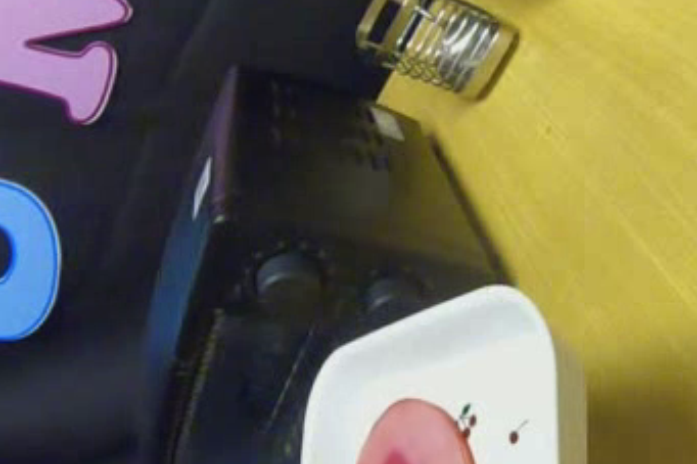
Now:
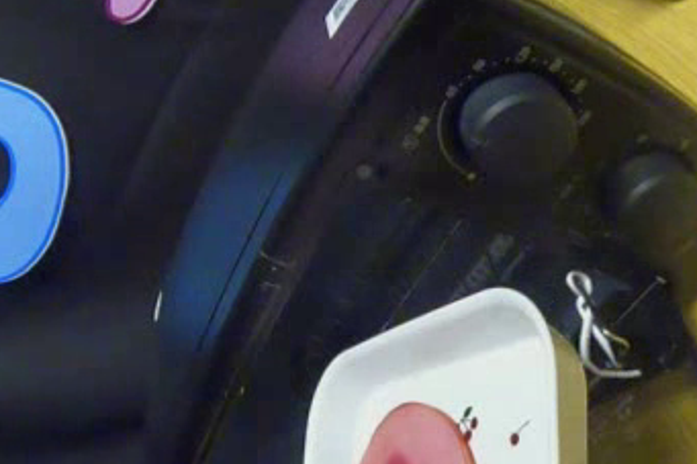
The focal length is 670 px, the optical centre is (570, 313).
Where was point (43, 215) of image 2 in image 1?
[44, 284]
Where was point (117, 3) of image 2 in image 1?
[75, 108]
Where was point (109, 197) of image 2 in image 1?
[93, 264]
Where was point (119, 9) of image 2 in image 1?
[78, 113]
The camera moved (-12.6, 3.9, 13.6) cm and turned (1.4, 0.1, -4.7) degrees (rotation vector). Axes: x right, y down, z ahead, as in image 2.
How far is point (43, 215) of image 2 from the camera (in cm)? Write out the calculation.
In image 1: (44, 284)
Lens distortion: too large to triangulate
Estimated depth ≈ 61.1 cm
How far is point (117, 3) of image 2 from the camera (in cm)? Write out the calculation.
In image 1: (75, 108)
Lens distortion: too large to triangulate
Estimated depth ≈ 51.2 cm
